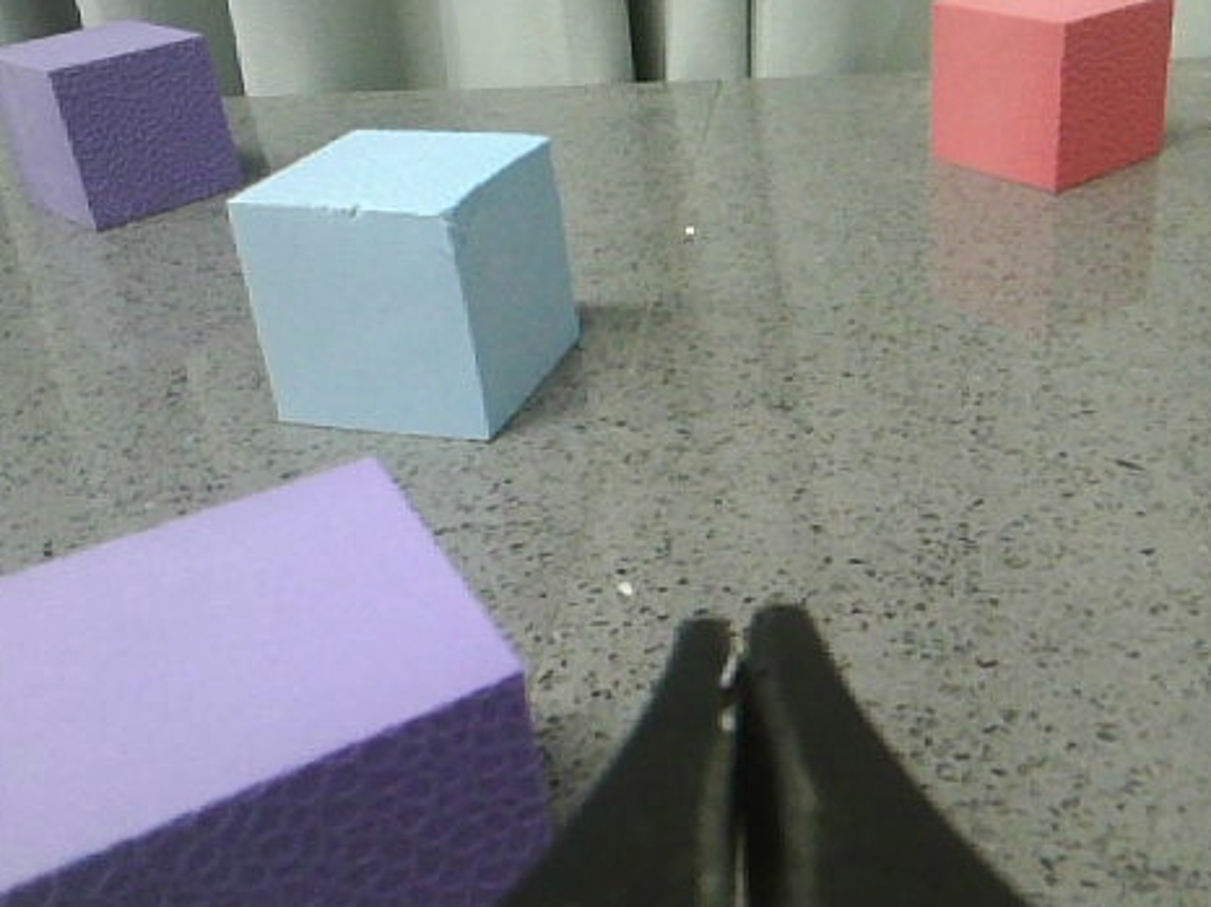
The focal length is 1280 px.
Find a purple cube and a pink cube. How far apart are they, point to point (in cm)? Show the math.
Purple cube: pixel (113, 115), depth: about 46.6 cm
Pink cube: pixel (1048, 66), depth: about 43.4 cm
Difference in the image plane: about 33.1 cm
Depth difference = 46.6 - 43.4 = 3.2 cm
Total distance = sqrt(difference in the image plane^2 + depth difference^2) = sqrt(33.1^2 + 3.2^2) = 33.3 cm
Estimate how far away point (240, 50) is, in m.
0.65
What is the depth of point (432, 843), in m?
0.15
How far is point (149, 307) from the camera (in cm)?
40.7
